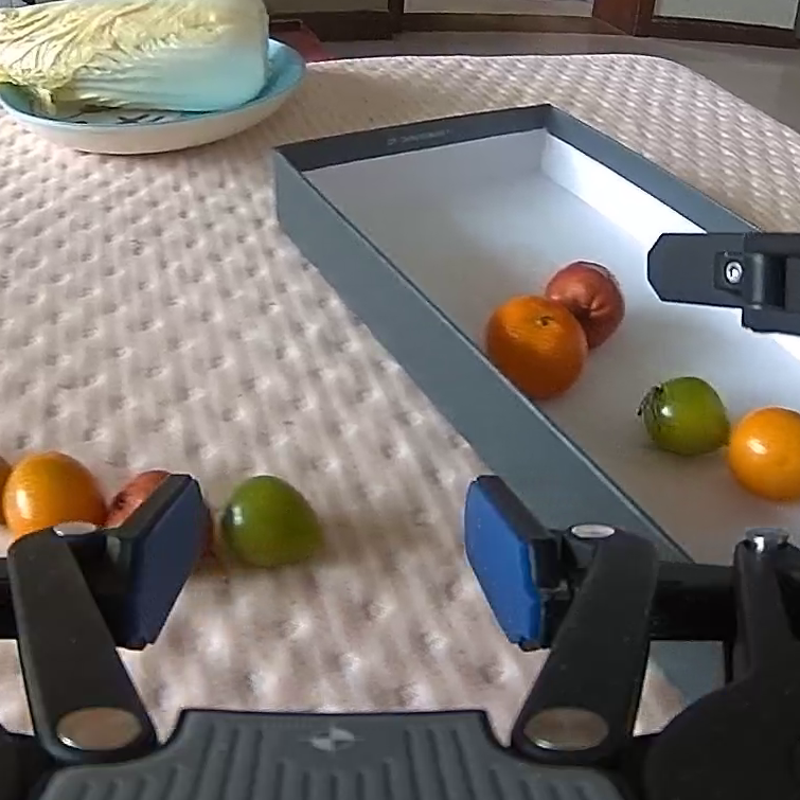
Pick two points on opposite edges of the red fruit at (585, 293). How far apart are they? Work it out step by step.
True span ≈ 3.3 cm
Endpoints: (564, 267), (616, 330)
Span in pixels = √((616 − 564)² + (330 − 267)²) = 82 px
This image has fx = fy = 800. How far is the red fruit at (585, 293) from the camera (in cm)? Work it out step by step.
Distance = focal length × true span / span in pixels = 800 × 3.3 / 82 = 32.2 cm
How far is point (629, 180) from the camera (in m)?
0.392
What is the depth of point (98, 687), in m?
0.065
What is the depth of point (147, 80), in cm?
46.4
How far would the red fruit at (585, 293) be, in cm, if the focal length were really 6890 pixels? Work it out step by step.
Distance = focal length × true span / span in pixels = 6890 × 3.3 / 82 = 277.3 cm
